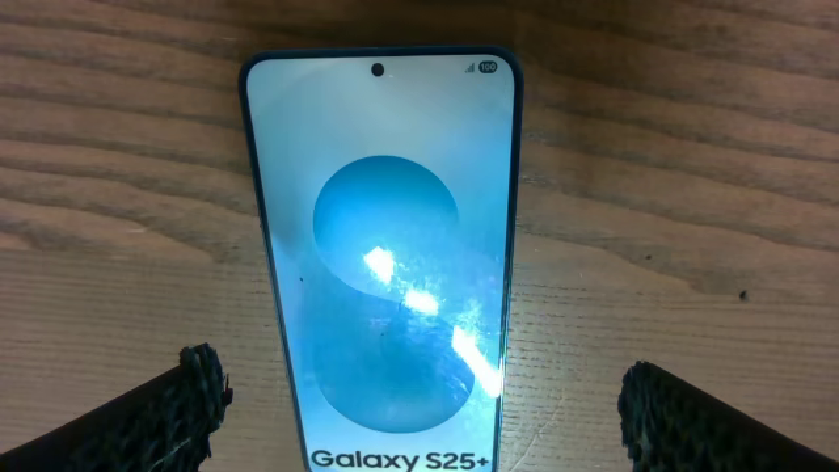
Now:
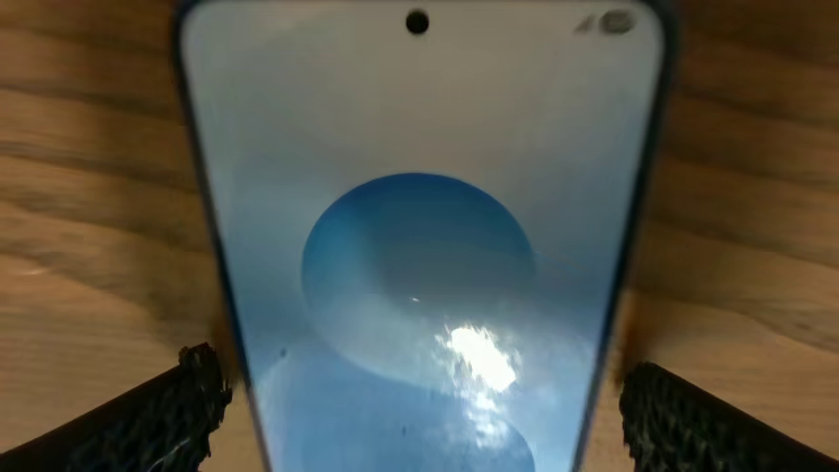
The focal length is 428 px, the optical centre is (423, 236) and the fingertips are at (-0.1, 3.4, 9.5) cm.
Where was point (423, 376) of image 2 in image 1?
[393, 294]
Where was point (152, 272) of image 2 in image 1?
[216, 228]
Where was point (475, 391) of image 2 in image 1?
[428, 304]
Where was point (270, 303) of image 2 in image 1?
[293, 244]
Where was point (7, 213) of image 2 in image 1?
[126, 190]
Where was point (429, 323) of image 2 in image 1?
[394, 255]
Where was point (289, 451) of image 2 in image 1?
[304, 354]
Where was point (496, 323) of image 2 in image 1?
[437, 254]
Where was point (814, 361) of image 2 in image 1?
[660, 283]
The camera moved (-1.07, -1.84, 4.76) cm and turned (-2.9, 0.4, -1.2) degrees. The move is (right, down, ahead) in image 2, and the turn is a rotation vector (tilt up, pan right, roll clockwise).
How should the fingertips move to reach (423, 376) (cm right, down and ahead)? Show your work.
Same point in image 1: (393, 294)
Lens distortion: small
Without the rotation = (393, 294) rotated by (2.9, -0.4, 1.2) degrees = (389, 271)
Shift in y = 271 − 376 = -105 px
Pixels from centre = 271 − 236 = 35 px
Depth = (focal length × move down − pixels from centre × move ahead) / shift = (428 × (-1.84) − 35 × 4.76) / (-105) = (-787.52 − 166.6) / (-105) = -954.12 / (-105) = 9.1 cm
Right of the camera = (x − centre x) × depth / focal length = (423 − 423) × 9.1 / 428 = 0.0 cm
Down from the camera = (y − centre y) × depth / focal length = (376 − 236) × 9.1 / 428 = 3.0 cm
Offset = (right, down, depth) − fingertips = (0.0, 3.0, 9.1) − (-0.1, 3.4, 9.5) = (0.1, -0.4, -0.4) cm
Between the fingers? yes
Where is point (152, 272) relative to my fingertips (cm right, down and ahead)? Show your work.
Same point in image 1: (216, 228)
Lens distortion: small
Without the rotation = (216, 228) rotated by (2.9, -0.4, 1.2) degrees = (212, 202)
Shift in y = 202 − 272 = -70 px
Pixels from centre = 202 − 236 = -34 px
Depth = (focal length × move down − pixels from centre × move ahead) / shift = (428 × (-1.84) − (-34) × 4.76) / (-70) = (-787.52 − (-161.84)) / (-70) = -625.68 / (-70) = 8.9 cm
Right of the camera = (x − centre x) × depth / focal length = (152 − 423) × 8.9 / 428 = -5.6 cm
Down from the camera = (y − centre y) × depth / focal length = (272 − 236) × 8.9 / 428 = 0.7 cm
Offset = (right, down, depth) − fingertips = (-5.6, 0.7, 8.9) − (-0.1, 3.4, 9.5) = (-5.5, -2.7, -0.6) cm
Between the fingers? no
